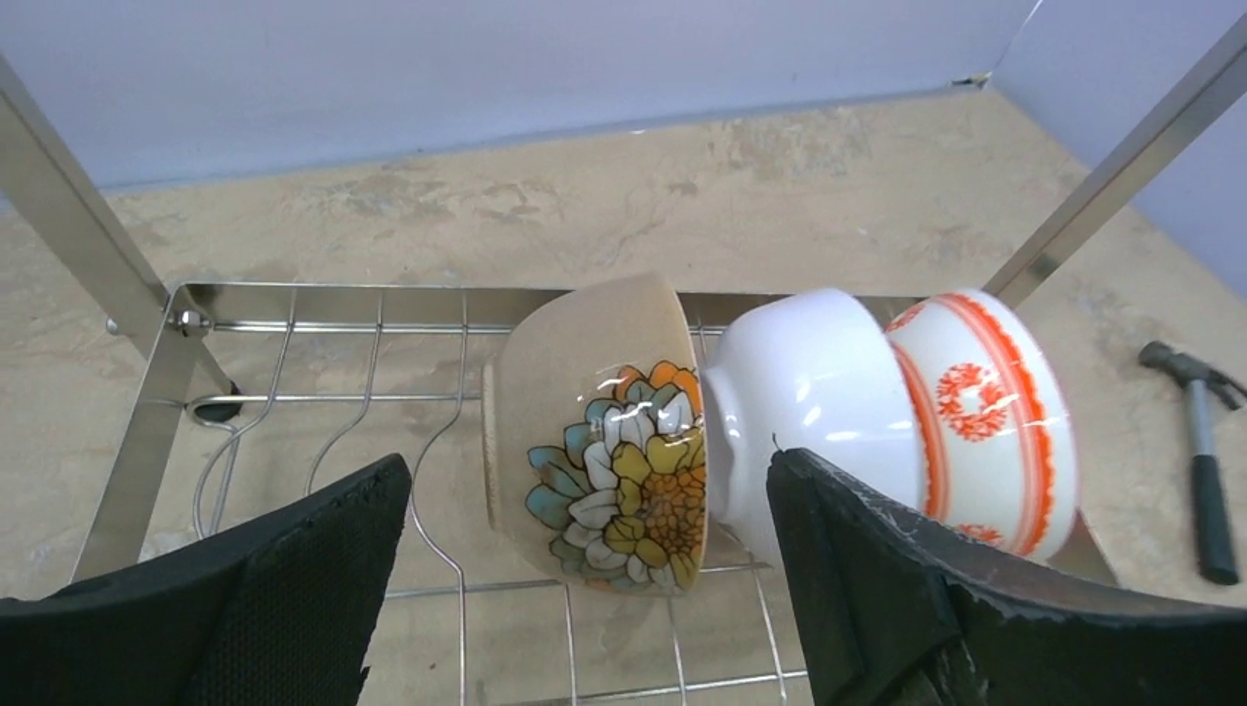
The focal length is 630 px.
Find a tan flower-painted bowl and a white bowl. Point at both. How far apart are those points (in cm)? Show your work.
Tan flower-painted bowl: pixel (594, 449), depth ≈ 16.5 cm
White bowl: pixel (803, 383), depth ≈ 20.3 cm
Difference across the image ≈ 6.7 cm
Depth difference = 20.3 - 16.5 = 3.8 cm
Straight-line distance = √(difference across the image² + depth difference²) = √(6.7² + 3.8²) = 7.7 cm
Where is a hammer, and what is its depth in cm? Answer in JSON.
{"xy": [1193, 374], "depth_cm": 41.8}
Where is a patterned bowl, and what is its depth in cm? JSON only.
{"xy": [980, 381], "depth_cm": 21.7}
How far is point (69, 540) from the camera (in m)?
0.257
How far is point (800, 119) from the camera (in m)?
0.538
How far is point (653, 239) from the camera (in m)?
0.421
